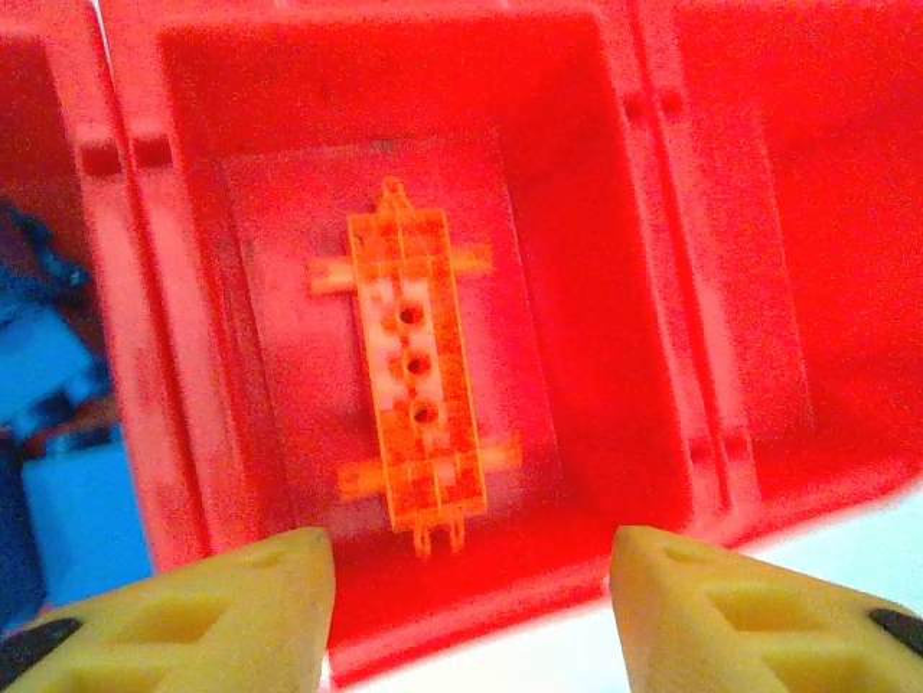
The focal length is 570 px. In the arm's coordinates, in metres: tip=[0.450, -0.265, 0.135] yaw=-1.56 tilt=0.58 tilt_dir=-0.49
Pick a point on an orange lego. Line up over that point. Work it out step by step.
Orange lego: pixel (417, 383)
Spot straight below the gripper: (388, 475)
Error right in the picture ≈ 0.009 m
Error up in the picture ≈ 0.028 m
Picture right, in the arm's axes = (cos(yaw), sin(yaw)) = (cos(-1.56), sin(-1.56)) = (0.011, -1.000)
Picture up, in the arm's axes = (-sin(yaw), cos(yaw)) = (1.000, 0.011)
Move = error right * picture right + error up * picture up = 0.009 * (0.011, -1.000) + 0.028 * (1.000, 0.011) = (0.028, -0.009) m
Goal = tip + move = (0.450, -0.265) + (0.028, -0.009) = (0.478, -0.274) m
Length of the move = sqrt(0.028^2 + (-0.009)^2) = 0.029 m
Lined up to begin with (within 0.02 m)? 0.029 >= 0.02, so no
